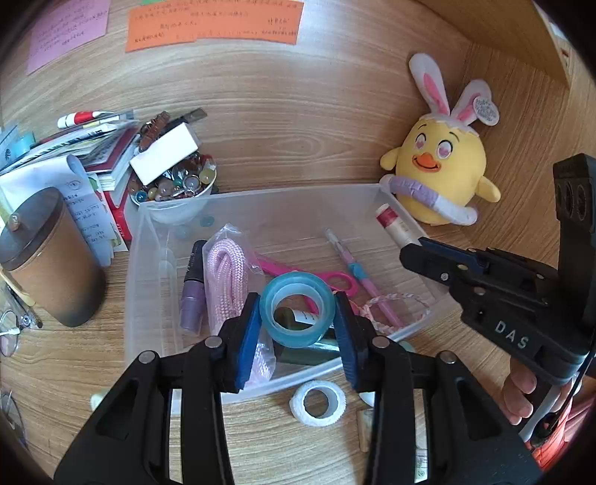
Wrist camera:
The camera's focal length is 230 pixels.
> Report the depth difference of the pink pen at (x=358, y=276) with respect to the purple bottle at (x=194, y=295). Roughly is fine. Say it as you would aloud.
Six centimetres.
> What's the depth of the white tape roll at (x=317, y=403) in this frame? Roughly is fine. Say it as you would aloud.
Fifteen centimetres.
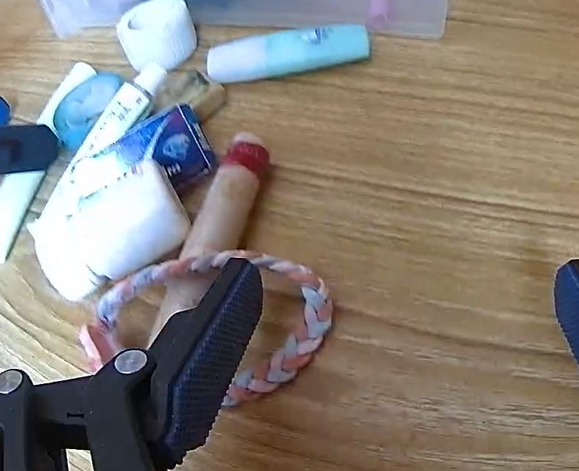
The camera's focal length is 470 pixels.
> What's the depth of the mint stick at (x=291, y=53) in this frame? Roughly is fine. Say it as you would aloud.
Nineteen centimetres.
